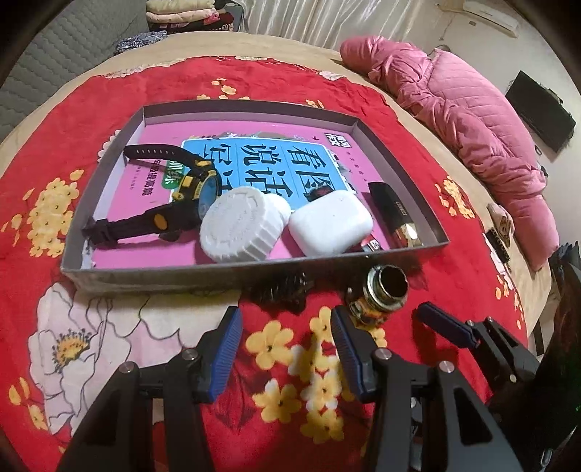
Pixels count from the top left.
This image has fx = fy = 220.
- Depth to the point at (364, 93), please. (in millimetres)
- 440 mm
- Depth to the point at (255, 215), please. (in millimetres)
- 121 mm
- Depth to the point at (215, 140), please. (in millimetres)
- 213 mm
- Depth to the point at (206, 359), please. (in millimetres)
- 75 mm
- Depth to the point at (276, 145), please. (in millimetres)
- 230 mm
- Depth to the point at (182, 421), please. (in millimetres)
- 45 mm
